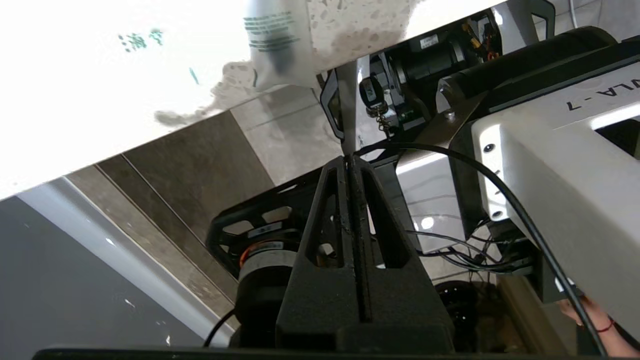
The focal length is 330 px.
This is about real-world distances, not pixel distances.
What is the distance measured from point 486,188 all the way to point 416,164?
0.090 metres

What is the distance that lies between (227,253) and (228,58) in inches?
9.79

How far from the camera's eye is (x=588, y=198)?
0.689 feet

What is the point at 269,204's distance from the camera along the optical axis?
0.343 metres

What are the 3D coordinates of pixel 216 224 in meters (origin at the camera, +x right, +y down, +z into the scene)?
(-0.113, 0.045, 0.354)

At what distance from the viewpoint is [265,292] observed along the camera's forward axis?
0.991ft

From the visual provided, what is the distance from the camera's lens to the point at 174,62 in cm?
17.7

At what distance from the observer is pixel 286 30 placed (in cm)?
16.5

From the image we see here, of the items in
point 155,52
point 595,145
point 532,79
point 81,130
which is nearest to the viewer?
point 155,52

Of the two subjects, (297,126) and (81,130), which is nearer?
(81,130)

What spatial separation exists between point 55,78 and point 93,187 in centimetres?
39.5

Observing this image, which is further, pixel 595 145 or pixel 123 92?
pixel 595 145

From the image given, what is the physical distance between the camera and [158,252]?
2.024 ft

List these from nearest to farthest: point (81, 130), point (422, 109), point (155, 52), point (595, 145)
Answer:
point (155, 52), point (81, 130), point (595, 145), point (422, 109)

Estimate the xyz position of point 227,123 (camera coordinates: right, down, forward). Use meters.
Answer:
(-0.279, -0.178, 0.975)

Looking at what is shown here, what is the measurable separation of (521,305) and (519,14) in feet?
4.182

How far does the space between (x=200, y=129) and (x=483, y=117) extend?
27.25 inches

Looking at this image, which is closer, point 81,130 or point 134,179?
point 81,130

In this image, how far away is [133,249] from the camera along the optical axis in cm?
59.2

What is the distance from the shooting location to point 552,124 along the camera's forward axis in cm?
26.6

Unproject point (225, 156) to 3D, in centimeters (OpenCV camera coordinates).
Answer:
(-26.3, -7.5, 90.2)

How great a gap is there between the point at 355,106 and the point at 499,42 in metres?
0.329

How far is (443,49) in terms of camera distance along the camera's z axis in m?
0.741
